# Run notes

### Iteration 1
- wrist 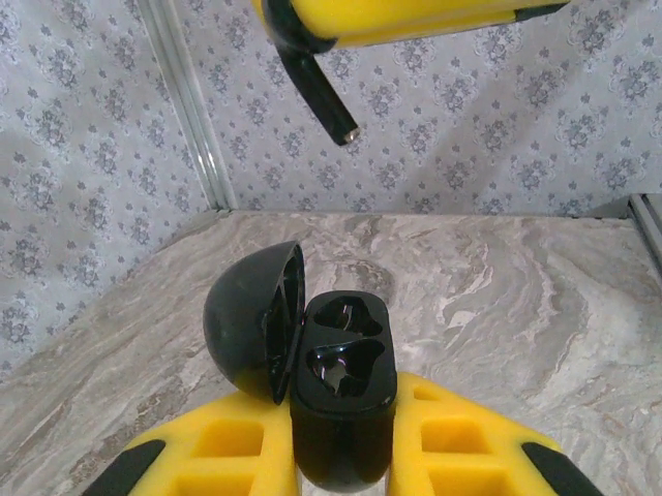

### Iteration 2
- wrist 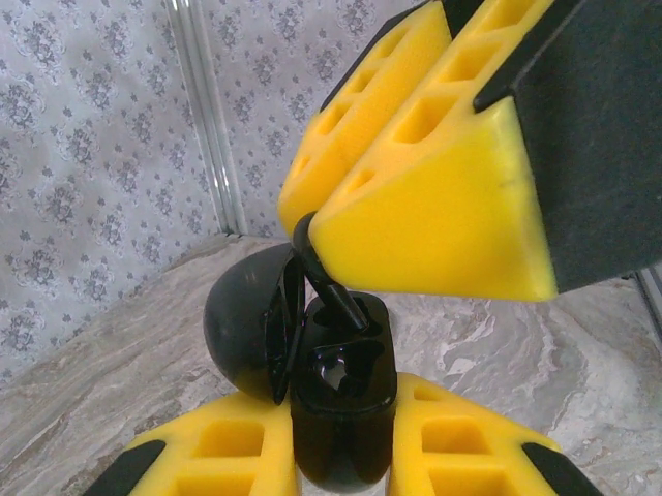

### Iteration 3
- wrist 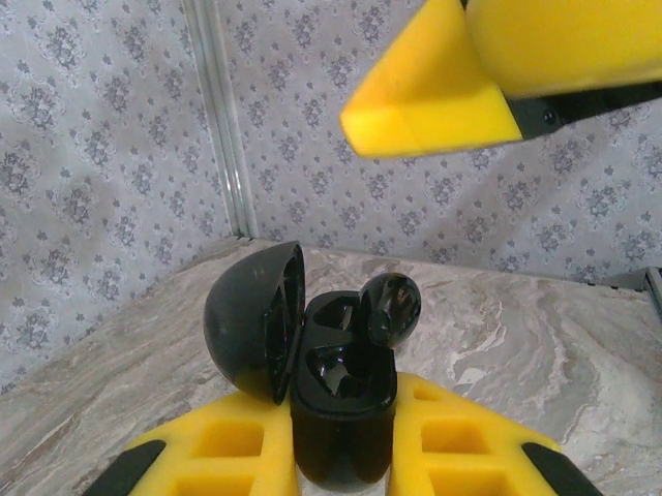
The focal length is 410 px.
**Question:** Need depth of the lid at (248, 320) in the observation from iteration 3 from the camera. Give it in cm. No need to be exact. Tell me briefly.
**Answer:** Around 7 centimeters.

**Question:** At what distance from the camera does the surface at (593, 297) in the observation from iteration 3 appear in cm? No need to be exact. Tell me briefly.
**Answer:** Close to 55 centimeters.

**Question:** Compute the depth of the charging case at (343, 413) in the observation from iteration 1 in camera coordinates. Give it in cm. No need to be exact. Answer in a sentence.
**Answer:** The charging case at (343, 413) in the observation from iteration 1 sits about 7 centimeters away.

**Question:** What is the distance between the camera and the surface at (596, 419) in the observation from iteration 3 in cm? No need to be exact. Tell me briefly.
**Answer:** About 38 centimeters.

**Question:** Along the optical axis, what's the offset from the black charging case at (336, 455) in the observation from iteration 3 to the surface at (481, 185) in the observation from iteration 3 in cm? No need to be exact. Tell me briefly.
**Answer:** 58 centimeters.

